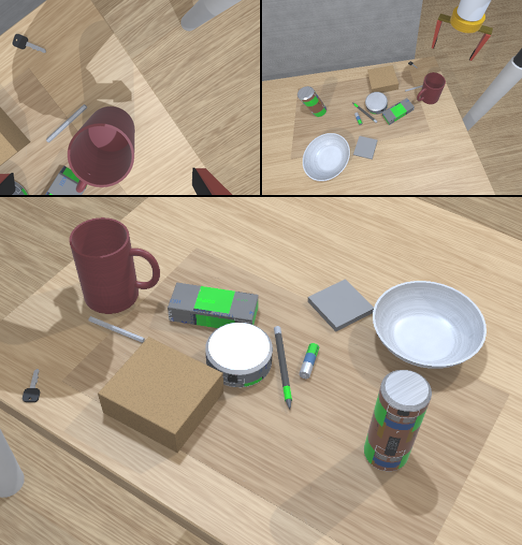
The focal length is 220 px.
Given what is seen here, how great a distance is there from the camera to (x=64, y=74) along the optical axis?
0.348m

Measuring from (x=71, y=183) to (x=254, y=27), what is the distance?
48.65 inches

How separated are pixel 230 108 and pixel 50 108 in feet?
3.700

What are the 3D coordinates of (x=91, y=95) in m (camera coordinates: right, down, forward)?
(-0.060, -0.004, 0.351)

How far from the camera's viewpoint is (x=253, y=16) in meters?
1.177

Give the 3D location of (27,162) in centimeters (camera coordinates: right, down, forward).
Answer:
(-16.7, 10.6, 37.0)

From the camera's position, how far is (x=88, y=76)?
0.347 metres

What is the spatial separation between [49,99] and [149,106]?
0.156 m

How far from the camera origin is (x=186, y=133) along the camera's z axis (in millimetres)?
1277

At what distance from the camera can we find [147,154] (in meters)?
0.363

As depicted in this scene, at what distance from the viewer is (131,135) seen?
279 mm

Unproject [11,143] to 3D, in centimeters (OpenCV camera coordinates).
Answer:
(-17.0, 6.5, 32.3)

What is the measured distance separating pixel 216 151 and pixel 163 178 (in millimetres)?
1036

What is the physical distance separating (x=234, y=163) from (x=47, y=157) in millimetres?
1221

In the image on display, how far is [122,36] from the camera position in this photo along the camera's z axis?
3.966ft

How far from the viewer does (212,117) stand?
1260 mm

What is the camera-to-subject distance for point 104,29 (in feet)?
1.105
